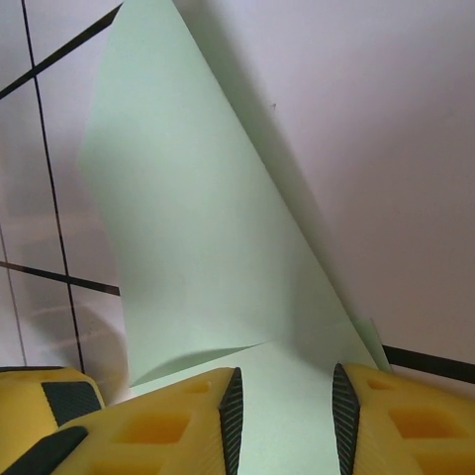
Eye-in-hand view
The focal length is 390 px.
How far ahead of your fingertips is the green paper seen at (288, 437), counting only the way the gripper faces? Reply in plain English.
The green paper seen at (288, 437) is 0.6cm ahead.
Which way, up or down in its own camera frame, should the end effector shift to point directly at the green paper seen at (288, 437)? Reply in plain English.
Move the hand down.
